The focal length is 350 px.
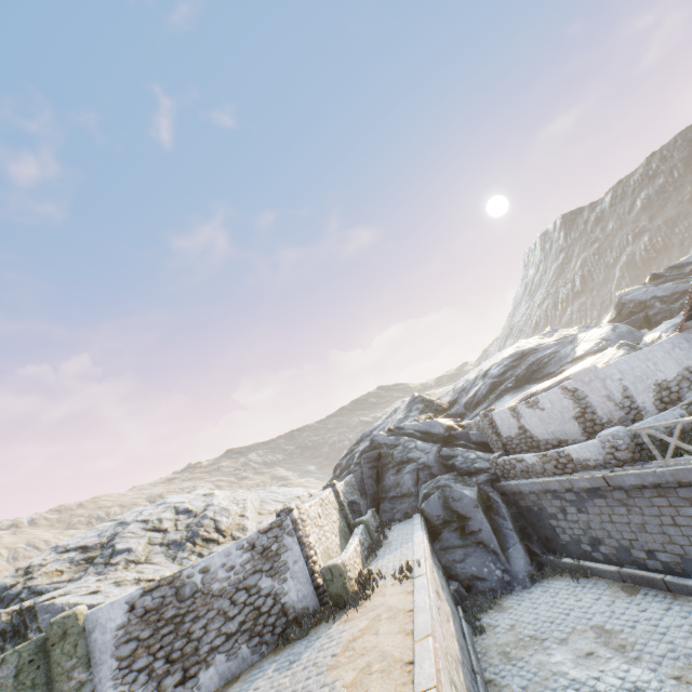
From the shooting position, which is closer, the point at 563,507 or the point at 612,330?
the point at 563,507

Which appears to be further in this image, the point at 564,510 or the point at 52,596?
the point at 564,510

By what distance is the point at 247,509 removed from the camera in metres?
20.0

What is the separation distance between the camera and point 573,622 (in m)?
10.5

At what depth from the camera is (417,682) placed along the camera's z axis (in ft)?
18.1

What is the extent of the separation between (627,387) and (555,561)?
7471 mm

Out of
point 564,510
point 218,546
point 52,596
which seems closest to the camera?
point 52,596

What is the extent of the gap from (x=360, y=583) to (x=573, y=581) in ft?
26.3

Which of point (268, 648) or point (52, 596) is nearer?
point (268, 648)

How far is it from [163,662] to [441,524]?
1148 centimetres

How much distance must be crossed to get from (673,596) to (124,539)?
20845 millimetres

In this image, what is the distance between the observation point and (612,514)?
1142 centimetres

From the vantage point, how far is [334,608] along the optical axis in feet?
33.7

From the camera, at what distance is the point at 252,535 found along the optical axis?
10.7 metres

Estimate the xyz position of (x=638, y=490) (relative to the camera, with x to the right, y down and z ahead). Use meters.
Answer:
(8.90, 4.39, 10.53)

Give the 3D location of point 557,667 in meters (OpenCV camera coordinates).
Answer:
(5.63, 8.56, 9.21)

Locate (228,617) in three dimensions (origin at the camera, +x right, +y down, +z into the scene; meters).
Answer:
(-3.25, 7.53, 9.58)

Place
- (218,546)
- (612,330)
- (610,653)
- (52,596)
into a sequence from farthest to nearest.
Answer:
(612,330) > (218,546) > (52,596) > (610,653)

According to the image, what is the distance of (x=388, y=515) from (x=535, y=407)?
9967 millimetres

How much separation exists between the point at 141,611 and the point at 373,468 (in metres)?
13.8

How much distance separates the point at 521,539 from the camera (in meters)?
14.8

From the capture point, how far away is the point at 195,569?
32.2 ft

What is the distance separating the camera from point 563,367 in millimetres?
24156
